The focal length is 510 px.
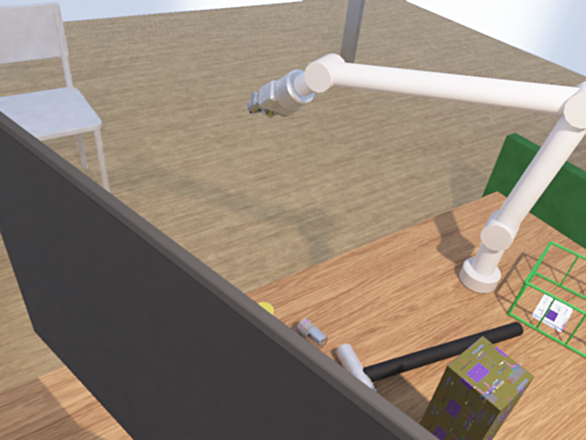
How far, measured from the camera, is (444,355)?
0.817 m

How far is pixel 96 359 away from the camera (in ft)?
1.771

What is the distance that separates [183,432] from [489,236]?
0.648 meters

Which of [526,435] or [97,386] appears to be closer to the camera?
[97,386]

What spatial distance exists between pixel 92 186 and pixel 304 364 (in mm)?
201

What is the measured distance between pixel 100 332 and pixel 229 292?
0.253 m

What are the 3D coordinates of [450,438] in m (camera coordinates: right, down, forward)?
(0.198, 0.273, 0.634)

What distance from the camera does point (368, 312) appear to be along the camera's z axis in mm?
900

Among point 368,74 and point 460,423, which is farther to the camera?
point 368,74

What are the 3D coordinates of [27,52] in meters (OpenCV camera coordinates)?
(-1.178, -0.743, 2.249)

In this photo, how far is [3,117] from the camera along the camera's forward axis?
423 millimetres

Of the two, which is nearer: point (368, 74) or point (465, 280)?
point (368, 74)

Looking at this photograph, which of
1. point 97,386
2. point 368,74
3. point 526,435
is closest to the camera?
point 97,386

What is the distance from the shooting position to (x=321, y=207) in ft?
8.713

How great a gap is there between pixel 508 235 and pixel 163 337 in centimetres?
68.0

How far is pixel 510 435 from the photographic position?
73.9cm

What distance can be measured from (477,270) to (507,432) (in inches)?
11.97

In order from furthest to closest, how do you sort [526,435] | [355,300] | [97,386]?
[355,300]
[526,435]
[97,386]

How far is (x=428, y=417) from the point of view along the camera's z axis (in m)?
0.653

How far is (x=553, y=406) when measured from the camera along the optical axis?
78.5cm

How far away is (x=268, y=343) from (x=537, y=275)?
0.894 meters

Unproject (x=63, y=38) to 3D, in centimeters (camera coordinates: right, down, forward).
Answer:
(-103.8, -82.2, 229.0)

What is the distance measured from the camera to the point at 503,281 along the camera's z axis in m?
0.996
